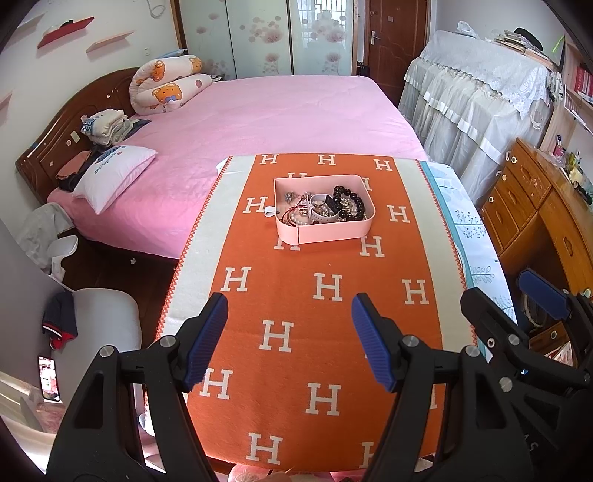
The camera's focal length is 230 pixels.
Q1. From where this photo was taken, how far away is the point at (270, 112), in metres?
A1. 1.114 metres.

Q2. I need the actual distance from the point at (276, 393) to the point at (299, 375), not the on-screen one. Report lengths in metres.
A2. 0.041 metres.

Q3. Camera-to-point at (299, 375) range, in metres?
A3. 0.266 metres.

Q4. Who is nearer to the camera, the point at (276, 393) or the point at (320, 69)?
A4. The point at (276, 393).

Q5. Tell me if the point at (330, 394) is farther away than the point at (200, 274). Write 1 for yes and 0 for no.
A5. 0

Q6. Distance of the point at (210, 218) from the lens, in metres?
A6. 0.458 metres.

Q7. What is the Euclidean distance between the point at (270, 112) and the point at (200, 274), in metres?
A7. 1.034 metres.

